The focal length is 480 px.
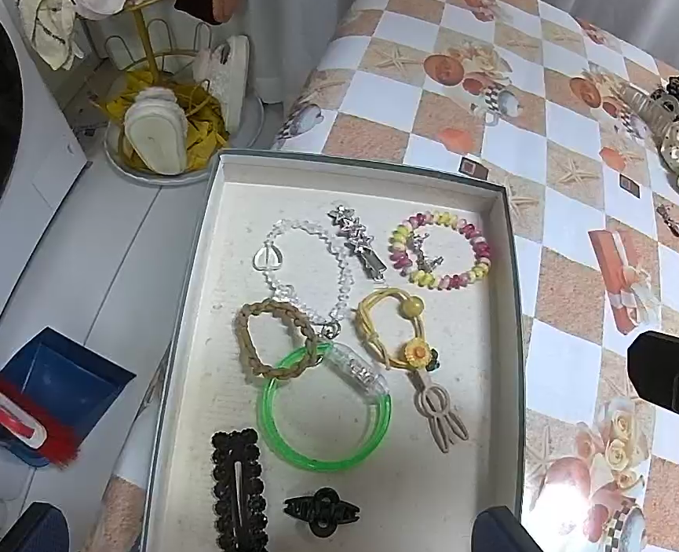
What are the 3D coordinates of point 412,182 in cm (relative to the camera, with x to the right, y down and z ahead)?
(5.5, -7.0, 35.3)

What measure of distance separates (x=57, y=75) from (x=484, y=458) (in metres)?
1.32

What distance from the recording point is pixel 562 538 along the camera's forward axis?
0.27 meters

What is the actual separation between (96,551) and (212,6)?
2.706 feet

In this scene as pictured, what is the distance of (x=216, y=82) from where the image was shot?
0.96 metres

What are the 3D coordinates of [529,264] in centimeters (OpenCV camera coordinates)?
(14.9, -1.4, 36.1)

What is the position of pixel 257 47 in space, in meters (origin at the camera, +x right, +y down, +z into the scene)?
(-0.165, -0.529, 1.012)

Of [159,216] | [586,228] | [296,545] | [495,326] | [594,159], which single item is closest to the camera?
[296,545]

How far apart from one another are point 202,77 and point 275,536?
961 millimetres

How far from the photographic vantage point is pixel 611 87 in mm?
501

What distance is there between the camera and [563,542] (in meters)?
0.27

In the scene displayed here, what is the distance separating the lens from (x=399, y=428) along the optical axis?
11.32 inches

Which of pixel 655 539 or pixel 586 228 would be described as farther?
pixel 586 228

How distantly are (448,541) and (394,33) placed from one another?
480mm

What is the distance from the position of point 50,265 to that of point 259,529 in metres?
0.93

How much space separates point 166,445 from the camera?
25.5 cm

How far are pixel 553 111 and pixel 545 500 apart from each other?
1.233ft

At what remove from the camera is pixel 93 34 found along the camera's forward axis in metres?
1.11

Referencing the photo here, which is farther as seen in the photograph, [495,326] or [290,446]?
[495,326]

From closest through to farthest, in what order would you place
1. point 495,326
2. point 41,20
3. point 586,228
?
1. point 495,326
2. point 586,228
3. point 41,20

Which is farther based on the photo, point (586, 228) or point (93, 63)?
point (93, 63)

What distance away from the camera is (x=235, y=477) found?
0.26 m

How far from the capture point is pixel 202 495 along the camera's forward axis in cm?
25.9
